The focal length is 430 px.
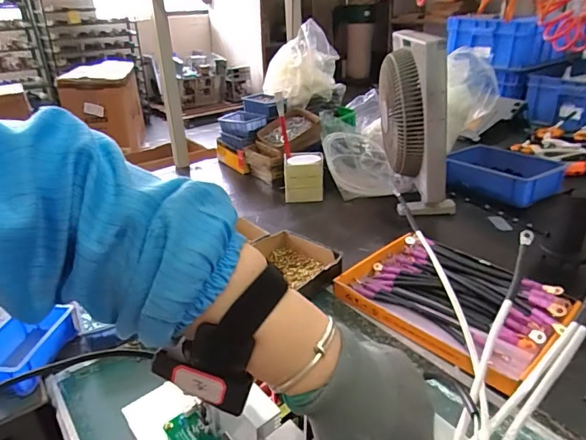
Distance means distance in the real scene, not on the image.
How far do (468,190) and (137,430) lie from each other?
1049 mm

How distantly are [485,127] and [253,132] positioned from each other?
93.3 cm

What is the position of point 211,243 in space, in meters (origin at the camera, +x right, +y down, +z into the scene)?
(-0.046, 0.013, 0.243)

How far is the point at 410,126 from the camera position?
3.882ft

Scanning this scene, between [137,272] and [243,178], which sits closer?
[137,272]

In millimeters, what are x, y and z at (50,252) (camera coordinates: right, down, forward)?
(-129, 17, 227)

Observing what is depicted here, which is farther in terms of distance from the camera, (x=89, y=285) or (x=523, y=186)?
(x=523, y=186)

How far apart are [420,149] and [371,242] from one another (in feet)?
1.05

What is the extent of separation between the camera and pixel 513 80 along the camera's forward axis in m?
1.88

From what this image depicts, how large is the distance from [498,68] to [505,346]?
157.6 cm

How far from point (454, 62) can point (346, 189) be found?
0.69 metres

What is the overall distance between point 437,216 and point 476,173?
0.654ft

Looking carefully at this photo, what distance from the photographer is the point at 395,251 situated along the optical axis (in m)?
0.92

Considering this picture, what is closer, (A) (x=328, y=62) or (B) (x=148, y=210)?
(B) (x=148, y=210)

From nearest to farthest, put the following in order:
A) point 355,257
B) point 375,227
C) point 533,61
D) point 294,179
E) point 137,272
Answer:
point 137,272 → point 355,257 → point 375,227 → point 294,179 → point 533,61

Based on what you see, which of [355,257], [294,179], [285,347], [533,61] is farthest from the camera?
[533,61]

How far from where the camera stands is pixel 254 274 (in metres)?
0.27

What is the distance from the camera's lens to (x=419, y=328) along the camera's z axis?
2.323 ft

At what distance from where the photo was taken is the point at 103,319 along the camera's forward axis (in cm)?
25.8

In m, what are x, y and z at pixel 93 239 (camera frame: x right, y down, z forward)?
(-0.103, 0.010, 0.222)

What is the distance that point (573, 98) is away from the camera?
1712 millimetres

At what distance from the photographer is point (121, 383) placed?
64.6 cm

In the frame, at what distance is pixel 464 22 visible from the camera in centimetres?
205.9
